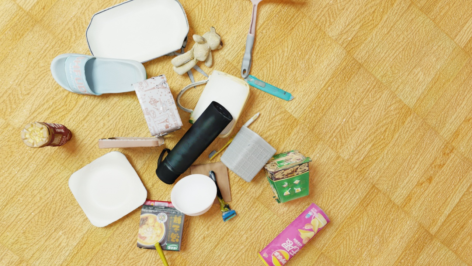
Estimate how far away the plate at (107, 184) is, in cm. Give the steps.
Edge pixels: (79, 206), (136, 172)
Physical span across the line of sight: about 17.3 cm
Span in the image = sqrt((136 - 79)^2 + (206 - 172)^2) = 66 px
Focal length: about 340 px
Distance = focal length * physical span / span in the image = 340 * 17.3 / 66 = 89.1 cm
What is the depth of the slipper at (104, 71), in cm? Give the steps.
Edge pixels: (50, 67), (145, 79)
Physical span across the line of sight: about 24.0 cm
Span in the image = sqrt((145 - 50)^2 + (79 - 67)^2) = 96 px
Distance = focal length * physical span / span in the image = 340 * 24.0 / 96 = 85.0 cm
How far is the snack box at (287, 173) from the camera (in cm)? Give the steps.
Edge pixels: (287, 151), (287, 201)
Physical span across the line of sight: about 13.5 cm
Span in the image = 201 - 151 = 50 px
Distance = focal length * physical span / span in the image = 340 * 13.5 / 50 = 91.8 cm
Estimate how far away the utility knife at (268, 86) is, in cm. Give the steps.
Edge pixels: (246, 78), (291, 99)
Physical span across the line of sight: about 14.3 cm
Span in the image = sqrt((291 - 246)^2 + (99 - 78)^2) = 50 px
Distance = focal length * physical span / span in the image = 340 * 14.3 / 50 = 97.2 cm
